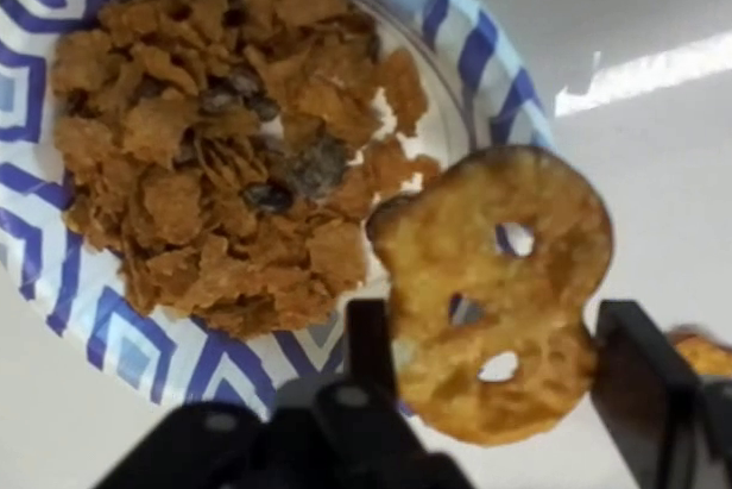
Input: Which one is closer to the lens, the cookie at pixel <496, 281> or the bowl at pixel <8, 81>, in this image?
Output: The cookie is nearer.
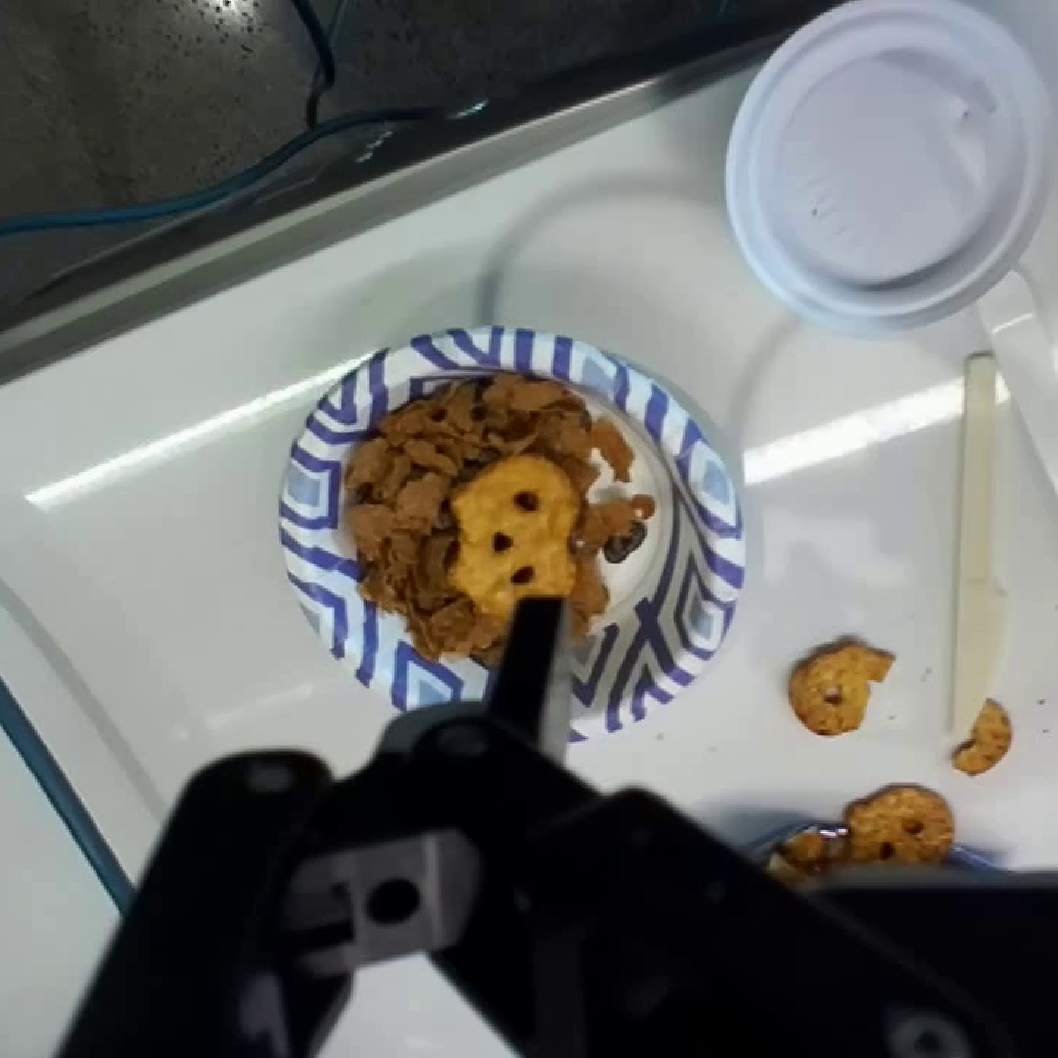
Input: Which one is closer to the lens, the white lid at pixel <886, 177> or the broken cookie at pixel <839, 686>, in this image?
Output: The white lid is nearer.
